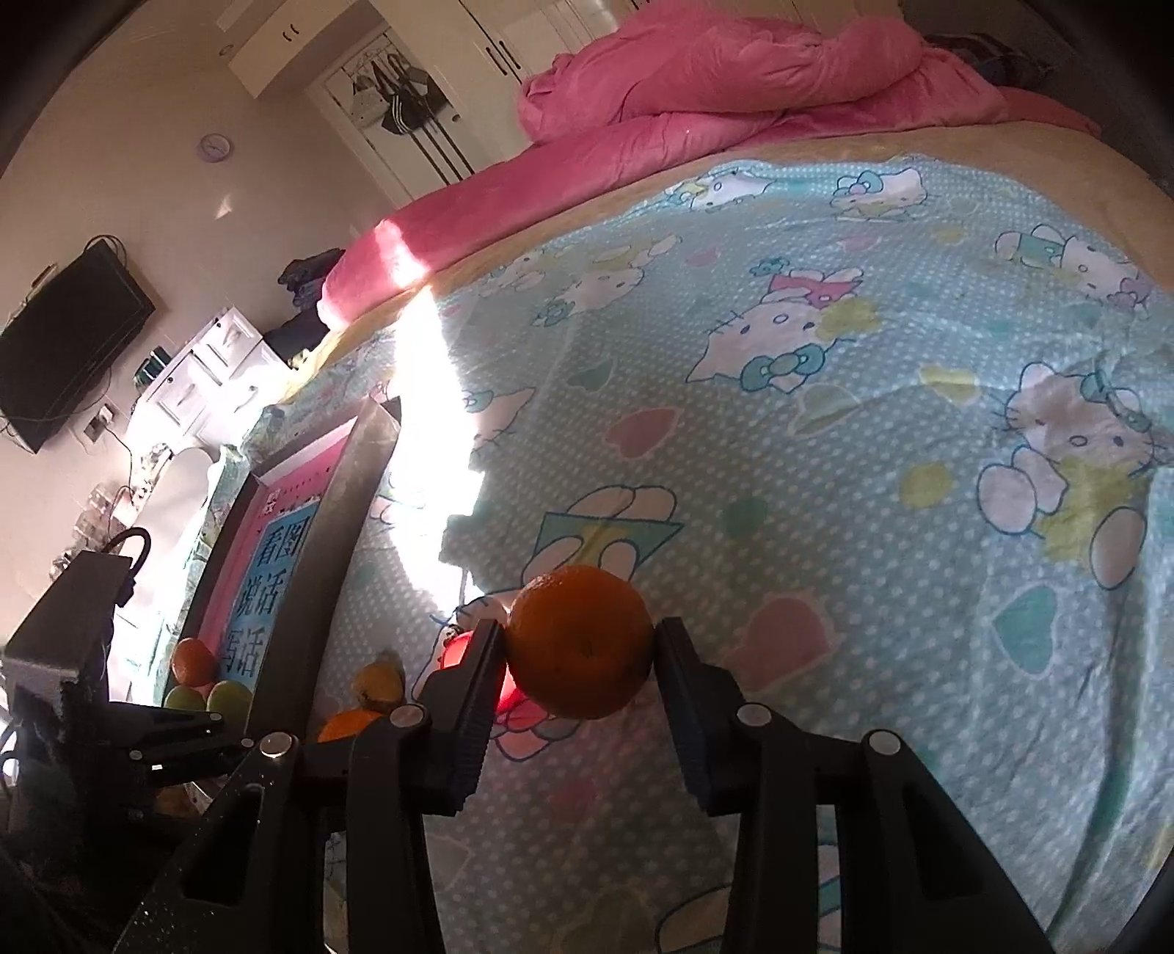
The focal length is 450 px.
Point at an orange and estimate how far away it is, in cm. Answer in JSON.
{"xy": [580, 643], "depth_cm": 10.2}
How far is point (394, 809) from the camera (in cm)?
5.1
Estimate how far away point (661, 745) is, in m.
0.12
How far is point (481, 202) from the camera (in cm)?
61.1
